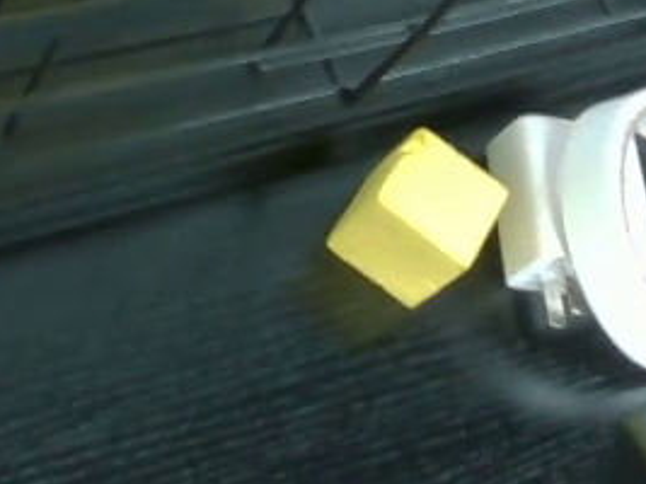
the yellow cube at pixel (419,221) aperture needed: 4 cm
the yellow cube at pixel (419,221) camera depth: 47 cm
